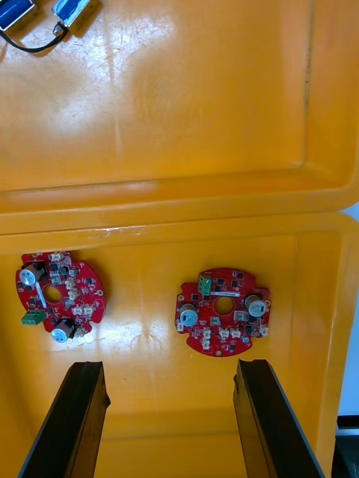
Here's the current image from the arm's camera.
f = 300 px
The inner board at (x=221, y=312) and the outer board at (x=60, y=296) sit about 16 cm from each other.
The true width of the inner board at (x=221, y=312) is 9 cm.
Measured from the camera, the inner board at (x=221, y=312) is 29 cm away.
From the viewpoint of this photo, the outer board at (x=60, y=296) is 28 cm away.
